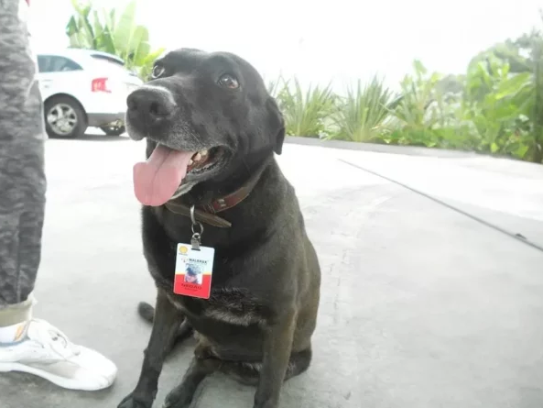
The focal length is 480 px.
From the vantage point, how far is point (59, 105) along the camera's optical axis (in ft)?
19.6

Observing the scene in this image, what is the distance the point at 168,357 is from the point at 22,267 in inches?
19.7

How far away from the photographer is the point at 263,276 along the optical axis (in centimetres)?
106

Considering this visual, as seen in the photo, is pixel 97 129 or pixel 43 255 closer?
pixel 43 255

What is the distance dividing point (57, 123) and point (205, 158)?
18.4 ft

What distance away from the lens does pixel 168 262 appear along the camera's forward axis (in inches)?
42.4

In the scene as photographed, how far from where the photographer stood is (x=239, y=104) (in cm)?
110

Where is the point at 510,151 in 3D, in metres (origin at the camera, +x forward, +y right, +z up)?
(3.67, 1.74, 0.38)

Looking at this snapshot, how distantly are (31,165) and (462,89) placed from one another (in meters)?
3.91

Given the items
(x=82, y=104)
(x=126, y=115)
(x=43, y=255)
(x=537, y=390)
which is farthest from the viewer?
(x=82, y=104)

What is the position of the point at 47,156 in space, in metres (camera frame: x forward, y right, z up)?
(4.33, -2.07, 0.44)

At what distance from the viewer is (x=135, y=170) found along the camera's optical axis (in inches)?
40.4

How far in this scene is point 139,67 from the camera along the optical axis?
7.57m

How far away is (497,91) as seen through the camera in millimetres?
3738

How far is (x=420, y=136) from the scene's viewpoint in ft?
16.2

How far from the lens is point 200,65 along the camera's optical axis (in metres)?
1.11

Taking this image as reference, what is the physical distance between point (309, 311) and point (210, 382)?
327 millimetres

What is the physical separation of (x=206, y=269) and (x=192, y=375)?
0.37m

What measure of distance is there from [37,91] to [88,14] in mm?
7751

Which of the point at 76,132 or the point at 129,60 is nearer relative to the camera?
the point at 76,132

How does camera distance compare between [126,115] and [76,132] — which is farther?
[76,132]

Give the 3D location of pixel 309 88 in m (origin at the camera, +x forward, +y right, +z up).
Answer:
(5.70, 0.43, 1.35)

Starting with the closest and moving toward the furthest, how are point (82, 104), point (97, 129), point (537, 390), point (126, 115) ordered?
point (126, 115) < point (537, 390) < point (82, 104) < point (97, 129)
